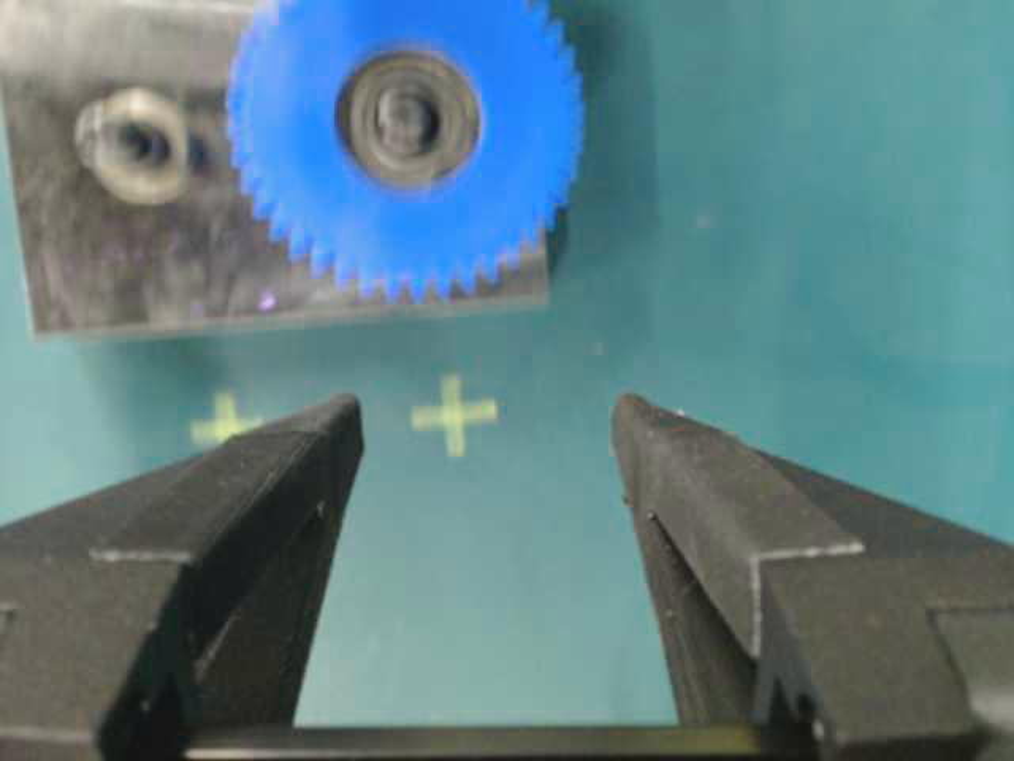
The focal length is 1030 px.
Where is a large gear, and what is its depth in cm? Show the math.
Location: (438, 225)
Edges: (235, 150), (580, 150)
Size in the image = 580 − 235 = 345 px
Actual size ≈ 8.3 cm
Distance from the camera = focal length × actual size ÷ size in the image = 1030 × 8.3 ÷ 345 = 24.8 cm
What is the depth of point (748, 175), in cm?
32.2
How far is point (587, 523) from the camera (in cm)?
33.6
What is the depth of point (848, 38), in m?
0.32
